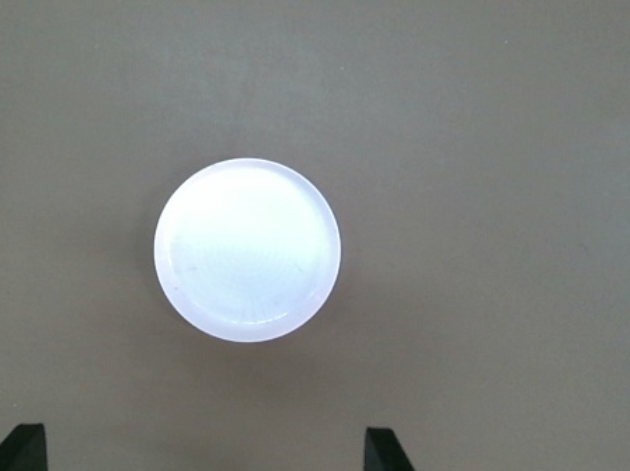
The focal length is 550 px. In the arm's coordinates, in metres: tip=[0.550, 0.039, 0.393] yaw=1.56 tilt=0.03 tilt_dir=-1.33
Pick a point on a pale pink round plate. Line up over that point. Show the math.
Pale pink round plate: pixel (246, 248)
Spot straight below the gripper: (242, 255)
Error right in the image ≈ 0.004 m
Error up in the image ≈ 0.007 m
Image right, in the arm's axes = (cos(yaw), sin(yaw)) = (cos(1.56), sin(1.56)) = (0.011, 1.000)
Image up, in the arm's axes = (-sin(yaw), cos(yaw)) = (-1.000, 0.011)
Move = error right · image right + error up · image up = 0.004 · (0.011, 1.000) + 0.007 · (-1.000, 0.011) = (-0.007, 0.004) m
New position = tip + move = (0.550, 0.039) + (-0.007, 0.004) = (0.543, 0.043) m
Distance to move = √((-0.007)² + 0.004²) = 0.008 m
Lined up already (within 0.02 m)? 0.008 < 0.02, so yes
